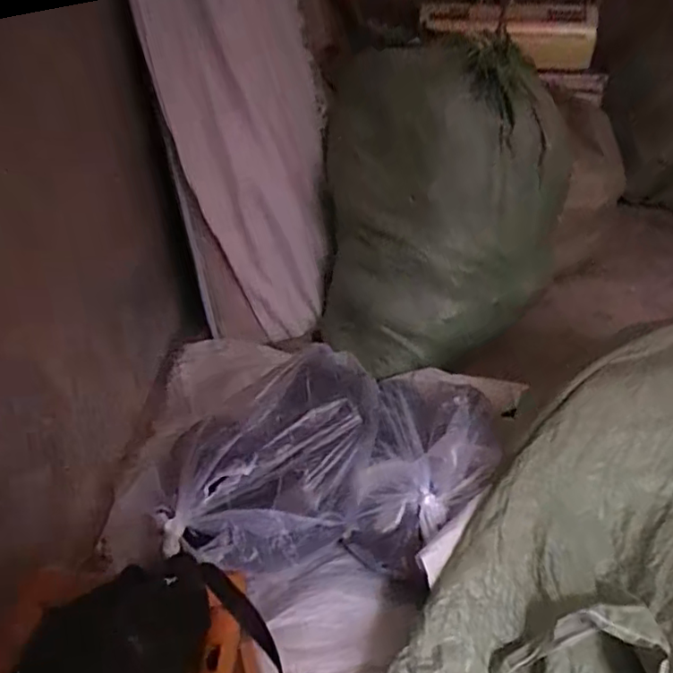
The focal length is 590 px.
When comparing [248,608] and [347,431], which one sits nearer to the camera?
[248,608]

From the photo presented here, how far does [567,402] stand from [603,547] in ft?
0.74

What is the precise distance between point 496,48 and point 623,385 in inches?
30.44

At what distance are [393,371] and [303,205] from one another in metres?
0.48

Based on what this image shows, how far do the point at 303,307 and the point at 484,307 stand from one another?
460 mm

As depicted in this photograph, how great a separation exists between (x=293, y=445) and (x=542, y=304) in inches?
42.58

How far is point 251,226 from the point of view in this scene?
117.9 cm

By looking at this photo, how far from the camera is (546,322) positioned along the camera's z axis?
5.603 feet

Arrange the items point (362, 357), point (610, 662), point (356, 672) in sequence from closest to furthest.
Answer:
point (610, 662) → point (356, 672) → point (362, 357)

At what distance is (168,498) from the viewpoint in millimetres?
939

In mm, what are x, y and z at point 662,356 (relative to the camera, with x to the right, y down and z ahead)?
(596, 37, 1084)

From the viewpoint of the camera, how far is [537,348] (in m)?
1.67

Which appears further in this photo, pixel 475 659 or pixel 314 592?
pixel 314 592

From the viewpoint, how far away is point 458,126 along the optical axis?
1289 mm

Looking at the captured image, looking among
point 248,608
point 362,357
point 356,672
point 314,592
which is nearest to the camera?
point 248,608

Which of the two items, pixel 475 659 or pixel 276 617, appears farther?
pixel 276 617

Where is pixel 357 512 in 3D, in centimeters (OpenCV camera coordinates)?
(3.4, 28.3, 95.7)

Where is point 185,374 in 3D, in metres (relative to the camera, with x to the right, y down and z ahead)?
(-0.415, 0.105, 1.632)

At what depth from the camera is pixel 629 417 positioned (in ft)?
3.32

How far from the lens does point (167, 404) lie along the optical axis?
4.483 ft

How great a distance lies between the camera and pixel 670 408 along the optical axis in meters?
1.04

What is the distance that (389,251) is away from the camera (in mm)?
1363

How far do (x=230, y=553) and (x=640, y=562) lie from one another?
599 millimetres
